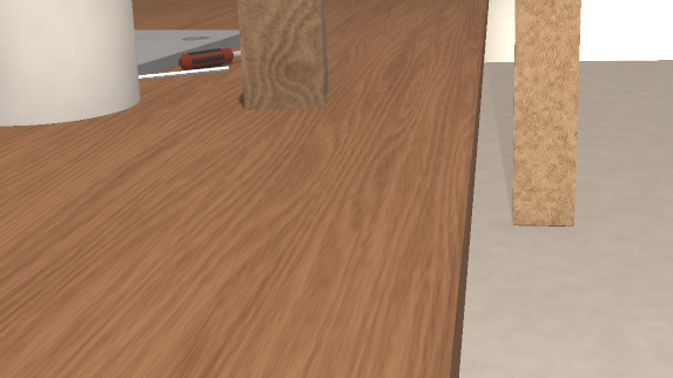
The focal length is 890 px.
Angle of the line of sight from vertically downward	73°
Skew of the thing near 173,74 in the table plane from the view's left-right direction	23°
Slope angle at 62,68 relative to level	89°
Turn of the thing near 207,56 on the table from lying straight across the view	43°
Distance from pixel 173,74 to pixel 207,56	3.2 cm
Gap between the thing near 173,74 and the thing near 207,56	0.8 cm
